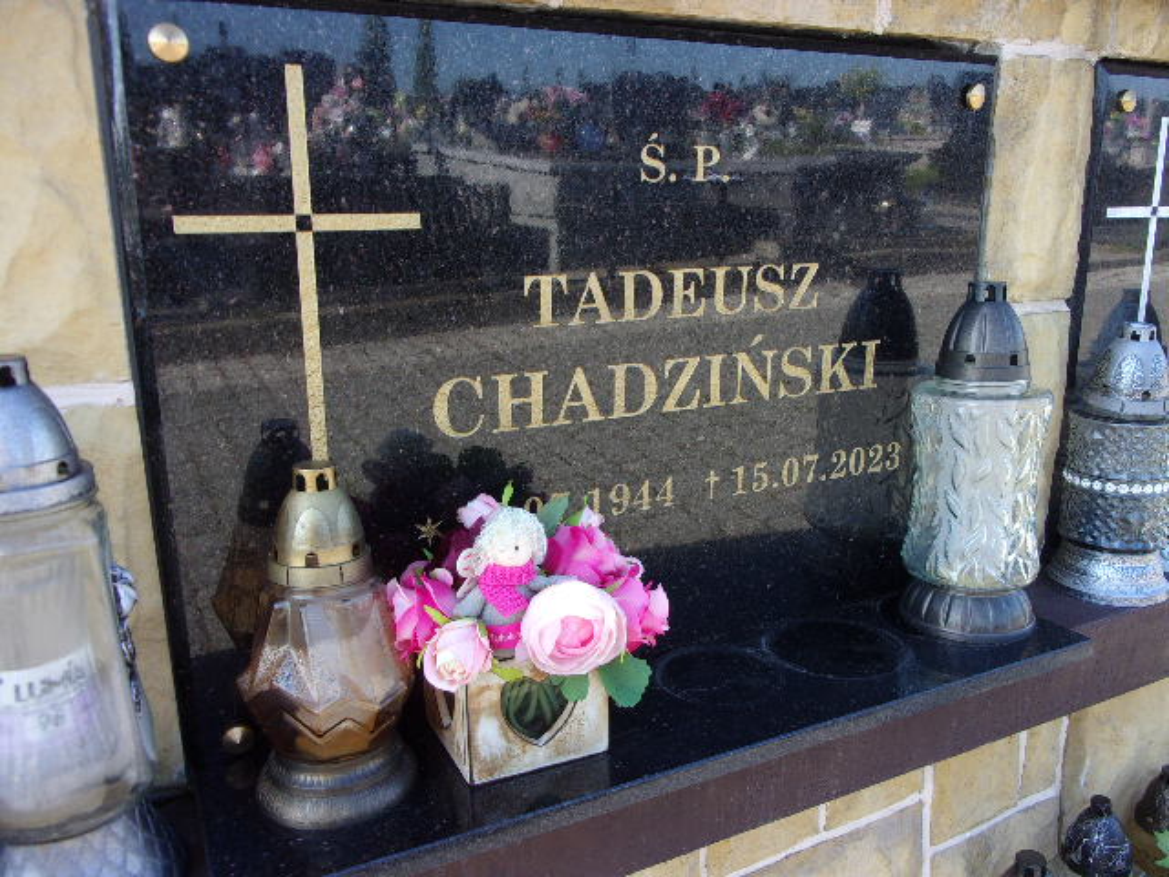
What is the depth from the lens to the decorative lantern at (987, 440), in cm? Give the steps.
Edges: (991, 279), (962, 641)
Actual span parallel to the image plane ≈ 34.8 cm
Span in the image = √((991 − 962)² + (641 − 279)²) = 363 px
Focal length ≈ 940 px
Depth = focal length × actual span ÷ span in the image = 940 × 34.8 ÷ 363 = 90.1 cm
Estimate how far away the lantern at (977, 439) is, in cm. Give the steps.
Edges: (988, 280), (968, 641)
Actual span parallel to the image plane ≈ 34.8 cm
Span in the image = √((988 − 968)² + (641 − 280)²) = 362 px
Depth = focal length × actual span ÷ span in the image = 940 × 34.8 ÷ 362 = 90.4 cm
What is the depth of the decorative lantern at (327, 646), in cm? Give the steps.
Edges: (295, 468), (355, 824)
Actual span parallel to the image plane ≈ 24.7 cm
Span in the image = √((355 − 295)² + (824 − 468)²) = 361 px
Depth = focal length × actual span ÷ span in the image = 940 × 24.7 ÷ 361 = 64.3 cm
